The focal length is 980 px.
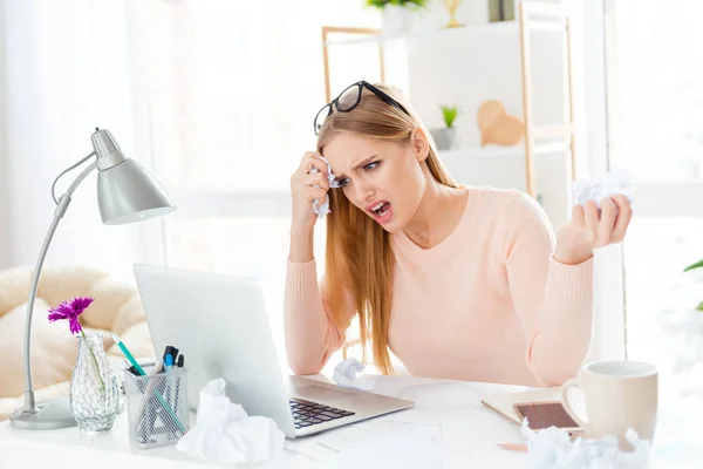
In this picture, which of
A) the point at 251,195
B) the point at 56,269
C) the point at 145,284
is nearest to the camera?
the point at 145,284

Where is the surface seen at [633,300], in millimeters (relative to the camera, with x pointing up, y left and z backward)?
(-210, -893, -3109)

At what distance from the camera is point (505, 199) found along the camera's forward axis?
1942 millimetres

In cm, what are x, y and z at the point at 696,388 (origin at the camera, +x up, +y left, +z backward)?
(-47, -106, -301)

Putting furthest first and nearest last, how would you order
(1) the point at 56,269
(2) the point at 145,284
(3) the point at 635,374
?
(1) the point at 56,269 → (2) the point at 145,284 → (3) the point at 635,374

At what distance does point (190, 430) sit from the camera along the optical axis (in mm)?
1266

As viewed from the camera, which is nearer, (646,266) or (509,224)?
(509,224)

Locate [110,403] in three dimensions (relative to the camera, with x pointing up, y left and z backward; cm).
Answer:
(-25, 36, -145)

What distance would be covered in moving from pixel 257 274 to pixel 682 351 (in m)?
1.60

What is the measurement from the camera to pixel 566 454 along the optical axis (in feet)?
3.57

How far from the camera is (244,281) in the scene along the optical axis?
1324mm

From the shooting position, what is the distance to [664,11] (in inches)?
117

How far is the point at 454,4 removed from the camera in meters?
3.08

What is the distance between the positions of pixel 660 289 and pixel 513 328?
1289 millimetres

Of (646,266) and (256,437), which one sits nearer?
(256,437)

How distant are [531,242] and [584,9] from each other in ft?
4.79

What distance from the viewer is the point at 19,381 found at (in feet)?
8.59

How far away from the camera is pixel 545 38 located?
121 inches

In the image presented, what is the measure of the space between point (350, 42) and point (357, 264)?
1344 mm

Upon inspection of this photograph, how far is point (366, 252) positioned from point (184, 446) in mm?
823

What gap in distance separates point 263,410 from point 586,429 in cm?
45

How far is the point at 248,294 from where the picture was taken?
4.35 feet

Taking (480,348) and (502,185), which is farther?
(502,185)
